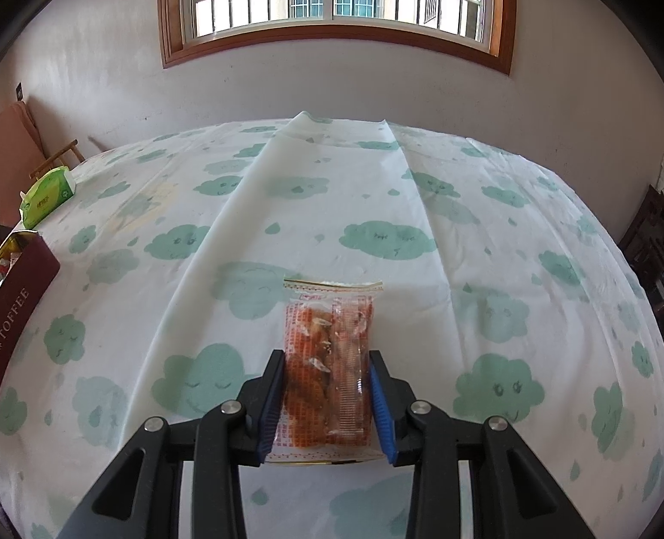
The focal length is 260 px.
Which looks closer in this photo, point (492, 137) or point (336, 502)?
point (336, 502)

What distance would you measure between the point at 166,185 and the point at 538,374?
40.2cm

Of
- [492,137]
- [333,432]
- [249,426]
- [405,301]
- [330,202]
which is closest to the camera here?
[249,426]

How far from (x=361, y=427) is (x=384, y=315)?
2.72 inches

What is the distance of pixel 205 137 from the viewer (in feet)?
1.259

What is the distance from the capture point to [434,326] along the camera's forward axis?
0.143 metres

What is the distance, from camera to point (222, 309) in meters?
0.147

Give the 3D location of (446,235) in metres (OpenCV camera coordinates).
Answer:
(0.094, -0.029, 0.202)

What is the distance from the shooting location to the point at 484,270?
0.177 meters

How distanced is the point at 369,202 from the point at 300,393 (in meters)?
0.176

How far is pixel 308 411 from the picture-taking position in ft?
0.325

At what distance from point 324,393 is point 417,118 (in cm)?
115.6

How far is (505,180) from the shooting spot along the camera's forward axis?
30.6 cm

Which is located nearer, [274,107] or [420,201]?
[420,201]

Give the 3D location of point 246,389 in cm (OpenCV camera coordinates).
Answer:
(-3.1, 4.4, 8.6)

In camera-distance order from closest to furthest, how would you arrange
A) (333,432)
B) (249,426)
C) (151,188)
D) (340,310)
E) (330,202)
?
(249,426)
(333,432)
(340,310)
(330,202)
(151,188)

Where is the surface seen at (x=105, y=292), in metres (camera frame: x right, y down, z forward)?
(-0.180, 0.014, 0.152)

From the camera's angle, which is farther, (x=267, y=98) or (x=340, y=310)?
(x=267, y=98)

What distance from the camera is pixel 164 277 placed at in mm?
164

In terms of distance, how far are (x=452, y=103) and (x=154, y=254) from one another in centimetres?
117.3

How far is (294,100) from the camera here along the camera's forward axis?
3.116ft

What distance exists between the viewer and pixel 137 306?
146 mm

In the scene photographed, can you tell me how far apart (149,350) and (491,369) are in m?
0.200
